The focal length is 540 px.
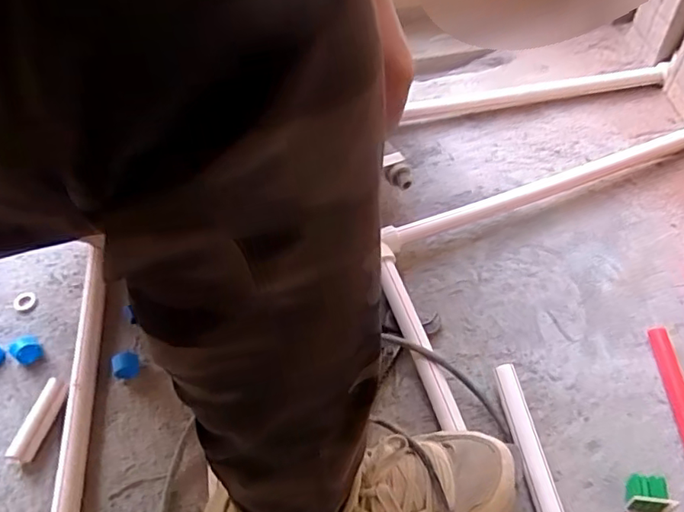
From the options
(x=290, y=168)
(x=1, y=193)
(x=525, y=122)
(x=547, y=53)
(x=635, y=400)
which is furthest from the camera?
(x=547, y=53)

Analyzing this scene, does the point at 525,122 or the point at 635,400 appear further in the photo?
the point at 525,122

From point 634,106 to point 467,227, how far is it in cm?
38.0

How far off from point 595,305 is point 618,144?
0.981 ft

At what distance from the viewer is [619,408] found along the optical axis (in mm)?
562

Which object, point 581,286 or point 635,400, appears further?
point 581,286

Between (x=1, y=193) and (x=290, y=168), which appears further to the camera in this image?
(x=1, y=193)

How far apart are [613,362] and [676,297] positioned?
12.5cm

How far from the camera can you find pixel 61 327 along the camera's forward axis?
0.71m

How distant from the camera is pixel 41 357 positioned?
68.5cm

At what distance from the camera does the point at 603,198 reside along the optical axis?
0.74 meters

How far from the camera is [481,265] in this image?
0.70 metres

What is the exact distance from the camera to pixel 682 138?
2.516 ft

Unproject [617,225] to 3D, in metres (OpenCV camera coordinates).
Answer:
(0.374, -0.040, 0.710)

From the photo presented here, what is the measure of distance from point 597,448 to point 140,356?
0.53 m

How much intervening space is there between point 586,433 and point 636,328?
0.15 meters

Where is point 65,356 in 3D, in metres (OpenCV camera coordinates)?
(-0.336, 0.125, 0.682)

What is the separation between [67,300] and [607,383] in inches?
26.88

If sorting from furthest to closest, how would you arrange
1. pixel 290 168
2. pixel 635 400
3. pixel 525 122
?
pixel 525 122
pixel 635 400
pixel 290 168

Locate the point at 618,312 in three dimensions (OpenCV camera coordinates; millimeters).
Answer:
(338, 69, 632)

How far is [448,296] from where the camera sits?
0.67 meters

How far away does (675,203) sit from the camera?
0.71 metres

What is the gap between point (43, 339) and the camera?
0.70m
